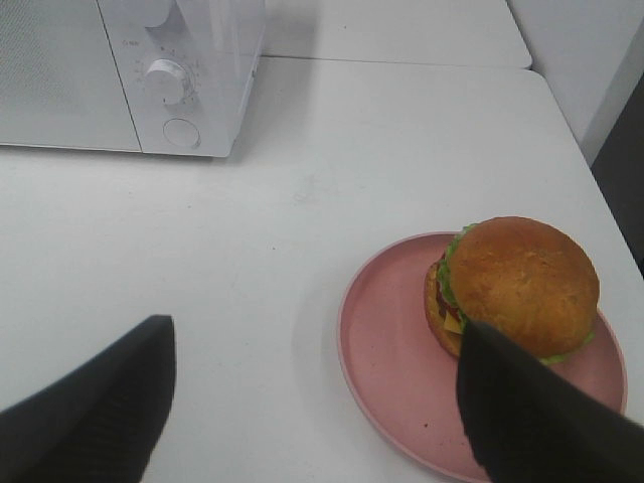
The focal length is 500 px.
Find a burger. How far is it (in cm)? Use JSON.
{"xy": [518, 286], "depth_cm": 32.1}
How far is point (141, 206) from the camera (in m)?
0.50
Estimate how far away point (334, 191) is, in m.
0.51
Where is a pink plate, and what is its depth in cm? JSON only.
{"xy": [393, 352], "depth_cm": 38.7}
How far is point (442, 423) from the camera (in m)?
0.35
